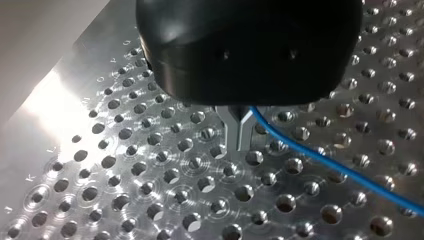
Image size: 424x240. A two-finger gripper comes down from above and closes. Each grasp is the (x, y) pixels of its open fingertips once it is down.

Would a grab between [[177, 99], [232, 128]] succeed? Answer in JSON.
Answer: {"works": false, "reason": "misses"}

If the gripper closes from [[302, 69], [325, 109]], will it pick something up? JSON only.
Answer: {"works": false, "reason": "misses"}

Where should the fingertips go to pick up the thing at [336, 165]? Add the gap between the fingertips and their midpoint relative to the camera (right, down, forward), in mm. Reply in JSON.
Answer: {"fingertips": [[238, 170], [301, 108]], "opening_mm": 50, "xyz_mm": [29, 5, 158]}

